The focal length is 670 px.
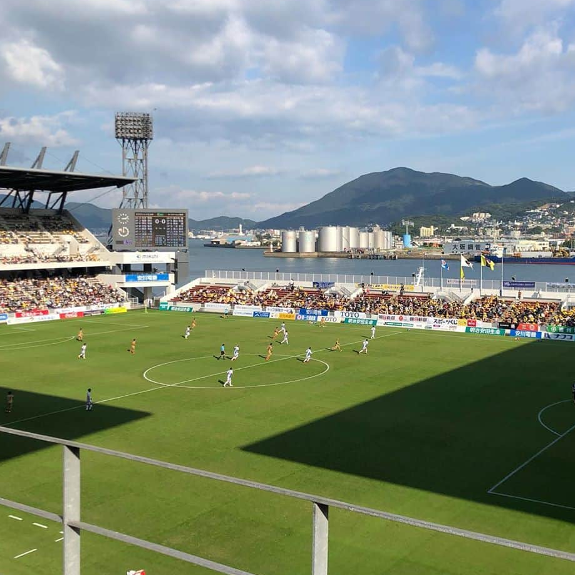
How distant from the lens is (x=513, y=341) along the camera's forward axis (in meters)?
61.5

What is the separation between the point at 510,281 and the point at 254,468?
2221 inches

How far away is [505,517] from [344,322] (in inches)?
2089

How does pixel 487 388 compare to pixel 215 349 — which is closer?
pixel 487 388

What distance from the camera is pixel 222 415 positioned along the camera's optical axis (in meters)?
33.7

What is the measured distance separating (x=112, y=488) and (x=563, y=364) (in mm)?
37492

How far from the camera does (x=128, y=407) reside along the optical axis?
3557 centimetres

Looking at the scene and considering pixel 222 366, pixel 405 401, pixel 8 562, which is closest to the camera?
pixel 8 562

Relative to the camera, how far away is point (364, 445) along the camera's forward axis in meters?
28.6

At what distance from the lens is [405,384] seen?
42110mm

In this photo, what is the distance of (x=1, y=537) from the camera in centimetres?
1903

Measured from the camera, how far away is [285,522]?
20.6 meters

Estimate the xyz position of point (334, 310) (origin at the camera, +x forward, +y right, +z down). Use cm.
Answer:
(7793, 542, 267)

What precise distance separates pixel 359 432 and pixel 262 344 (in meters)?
28.1

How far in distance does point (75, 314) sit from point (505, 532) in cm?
6620

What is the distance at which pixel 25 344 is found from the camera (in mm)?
57956

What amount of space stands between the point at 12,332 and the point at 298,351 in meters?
30.3

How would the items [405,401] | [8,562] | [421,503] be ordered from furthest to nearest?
[405,401]
[421,503]
[8,562]

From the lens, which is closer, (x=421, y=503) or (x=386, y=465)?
(x=421, y=503)

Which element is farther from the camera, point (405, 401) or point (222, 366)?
point (222, 366)

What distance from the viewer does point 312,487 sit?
23.0 m

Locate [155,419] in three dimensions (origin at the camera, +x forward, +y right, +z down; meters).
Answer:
(32.97, -6.57, 6.53)

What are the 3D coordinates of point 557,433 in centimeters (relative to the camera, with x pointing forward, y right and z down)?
(3103, 1232, 669)
